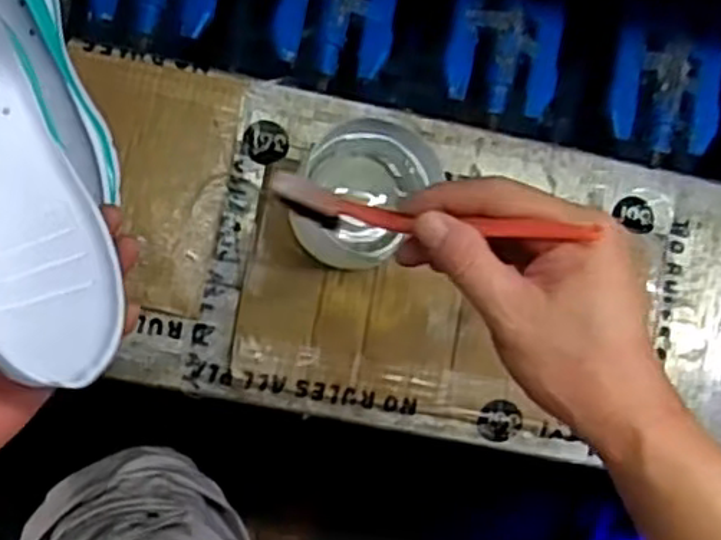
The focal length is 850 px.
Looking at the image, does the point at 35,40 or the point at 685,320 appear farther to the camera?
the point at 685,320

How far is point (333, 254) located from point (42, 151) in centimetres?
22.8

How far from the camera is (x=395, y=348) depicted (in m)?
0.625

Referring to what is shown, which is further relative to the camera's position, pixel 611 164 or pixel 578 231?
pixel 611 164

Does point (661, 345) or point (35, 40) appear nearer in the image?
point (35, 40)

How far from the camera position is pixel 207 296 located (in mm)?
603

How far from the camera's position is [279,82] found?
24.94 inches

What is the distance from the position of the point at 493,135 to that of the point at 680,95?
17.1cm

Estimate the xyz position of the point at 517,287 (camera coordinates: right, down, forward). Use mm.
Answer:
(65, 8, 369)

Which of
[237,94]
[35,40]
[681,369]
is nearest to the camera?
[35,40]

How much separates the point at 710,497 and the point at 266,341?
328mm

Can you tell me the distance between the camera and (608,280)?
368 mm

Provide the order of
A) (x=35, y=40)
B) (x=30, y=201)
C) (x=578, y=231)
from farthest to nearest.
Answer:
1. (x=35, y=40)
2. (x=30, y=201)
3. (x=578, y=231)

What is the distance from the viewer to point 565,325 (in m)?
0.363

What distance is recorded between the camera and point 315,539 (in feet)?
4.694

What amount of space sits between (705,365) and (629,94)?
225 millimetres

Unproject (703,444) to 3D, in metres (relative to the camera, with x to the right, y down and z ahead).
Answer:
(0.139, 0.072, 0.361)

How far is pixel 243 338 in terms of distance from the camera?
0.601 meters

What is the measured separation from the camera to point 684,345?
0.675 m

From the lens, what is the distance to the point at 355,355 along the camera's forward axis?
615 mm

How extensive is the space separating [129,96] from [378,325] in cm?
24.4

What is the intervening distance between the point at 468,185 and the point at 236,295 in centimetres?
26.0

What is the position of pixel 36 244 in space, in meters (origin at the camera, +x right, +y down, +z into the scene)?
(-0.177, -0.014, 0.447)
